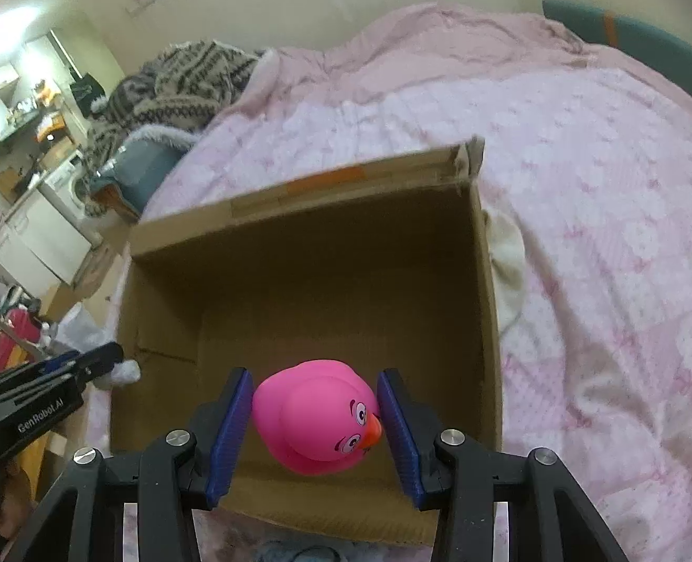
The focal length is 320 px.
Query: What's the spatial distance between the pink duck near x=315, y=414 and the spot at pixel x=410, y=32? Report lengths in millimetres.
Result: Estimated: 1439 millimetres.
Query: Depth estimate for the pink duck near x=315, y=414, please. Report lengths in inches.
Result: The depth is 3.5 inches.
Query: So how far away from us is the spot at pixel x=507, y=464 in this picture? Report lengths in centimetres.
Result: Looks like 6.6 centimetres.
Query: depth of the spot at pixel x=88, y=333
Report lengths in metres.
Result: The depth is 0.171 metres.
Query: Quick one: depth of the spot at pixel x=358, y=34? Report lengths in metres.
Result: I'd estimate 1.113 metres.
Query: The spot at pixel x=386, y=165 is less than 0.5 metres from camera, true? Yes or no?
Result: yes
